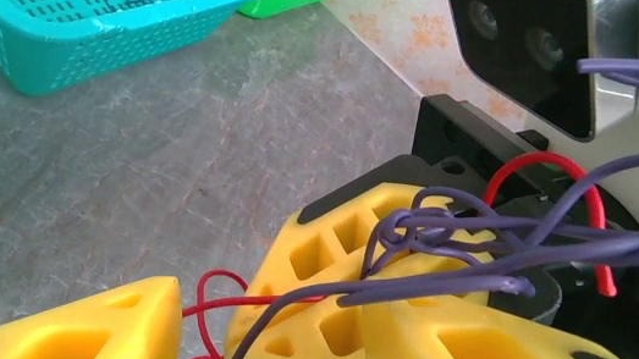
Does the TCP fall short of the teal basket located at x=44, y=3 after 70 cm along its heading?
no
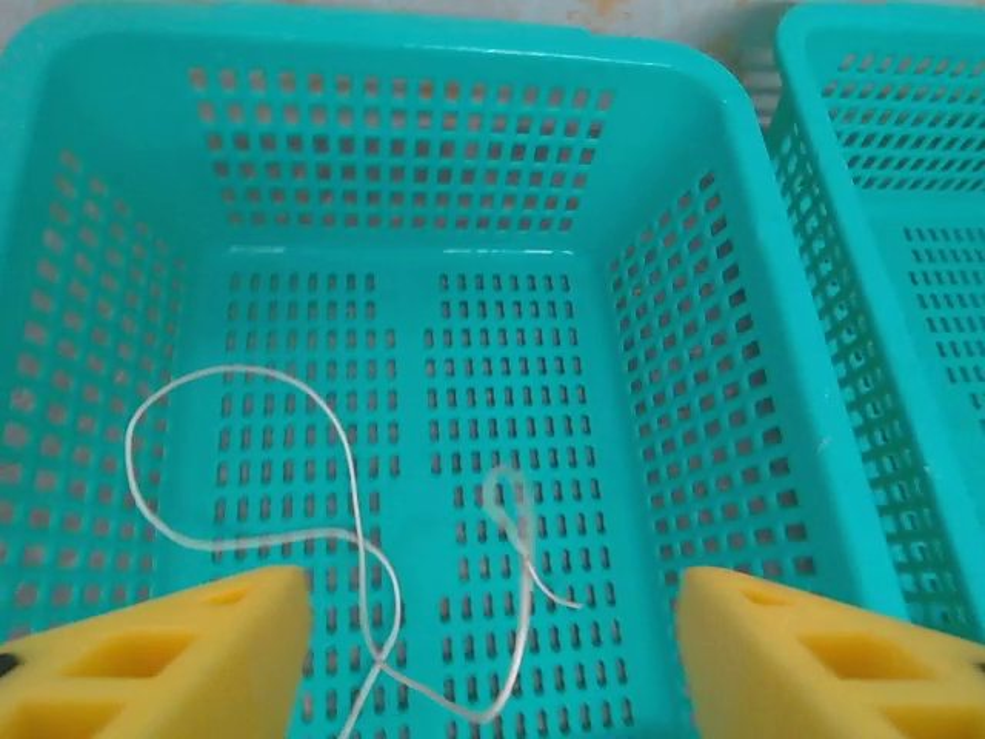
Does the TCP fall short of the teal basket located at x=508, y=237 after 55 cm along its heading?
no
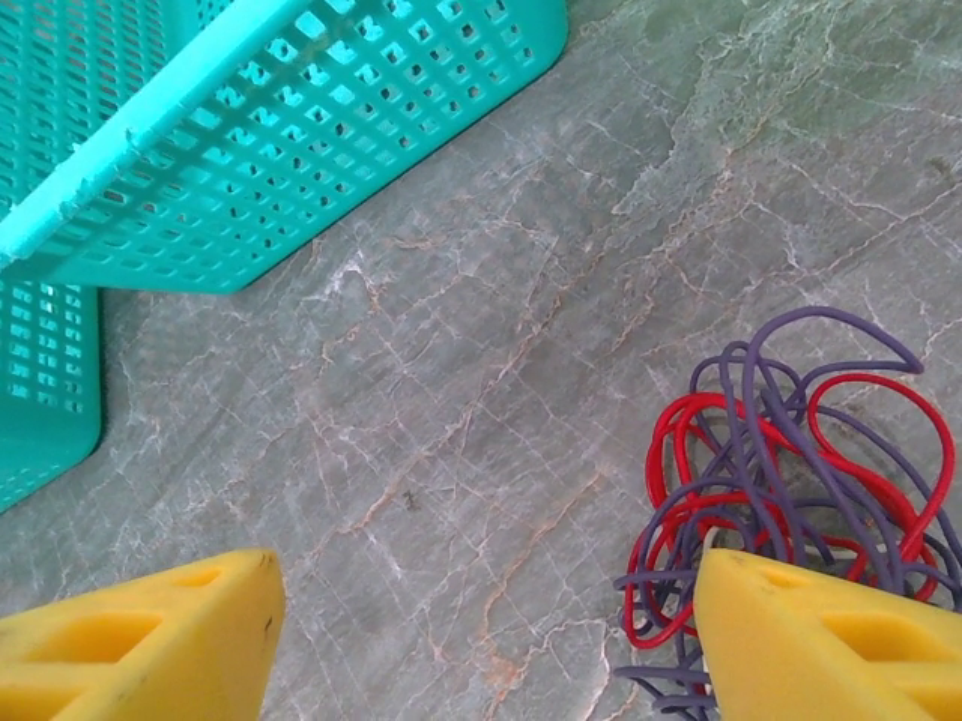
Does the TCP fall short of the corner-cropped teal basket located at x=48, y=322 after 10 cm along its heading?
yes
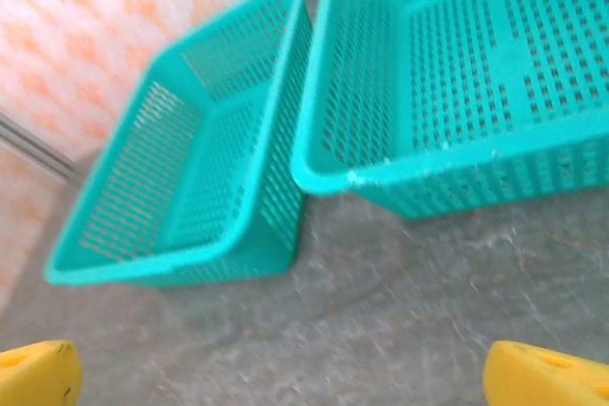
Does the TCP fall short of the teal basket located at x=458, y=81 after 16 cm along its heading?
yes
